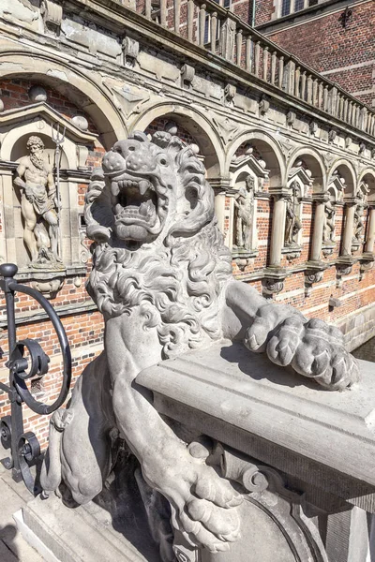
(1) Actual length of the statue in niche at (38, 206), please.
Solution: About 4.4 ft
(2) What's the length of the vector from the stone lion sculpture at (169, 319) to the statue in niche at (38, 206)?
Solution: About 11.3 ft
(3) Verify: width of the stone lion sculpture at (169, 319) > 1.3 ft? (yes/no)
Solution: Yes
